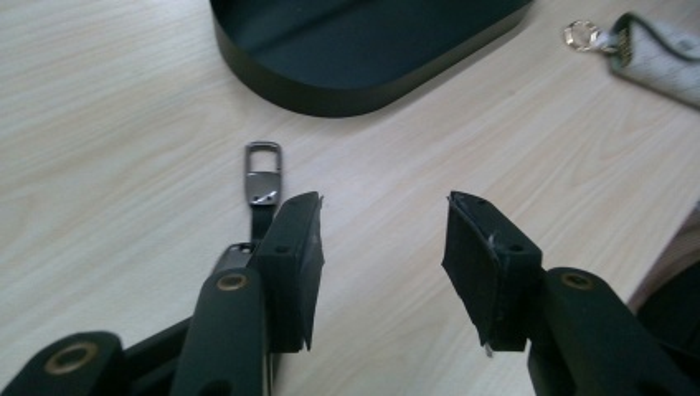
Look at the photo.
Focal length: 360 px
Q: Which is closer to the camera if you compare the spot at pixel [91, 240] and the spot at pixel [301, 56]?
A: the spot at pixel [91, 240]
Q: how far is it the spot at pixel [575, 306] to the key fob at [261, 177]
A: 17 cm
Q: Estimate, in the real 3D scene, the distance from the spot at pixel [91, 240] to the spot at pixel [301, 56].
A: 17 cm
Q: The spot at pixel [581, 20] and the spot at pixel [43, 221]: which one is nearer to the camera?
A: the spot at pixel [43, 221]
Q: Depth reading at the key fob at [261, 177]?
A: 20 cm
